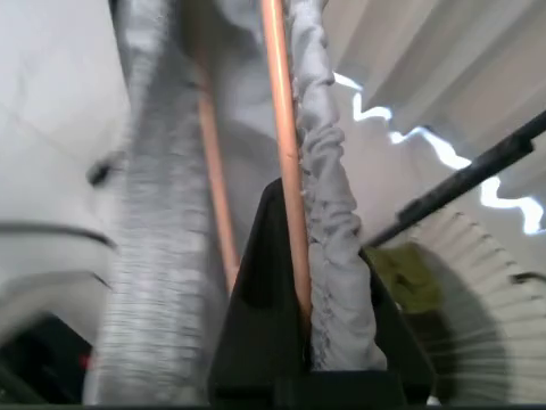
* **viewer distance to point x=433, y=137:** 142.5 centimeters
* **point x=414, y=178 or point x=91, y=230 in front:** point x=91, y=230
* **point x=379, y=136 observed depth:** 138.6 centimeters
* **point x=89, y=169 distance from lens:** 107.7 centimeters
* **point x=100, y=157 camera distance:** 110.0 centimeters
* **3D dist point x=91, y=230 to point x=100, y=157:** 23.5 centimeters
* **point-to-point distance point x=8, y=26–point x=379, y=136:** 134.5 centimeters
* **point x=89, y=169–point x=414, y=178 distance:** 109.4 centimeters
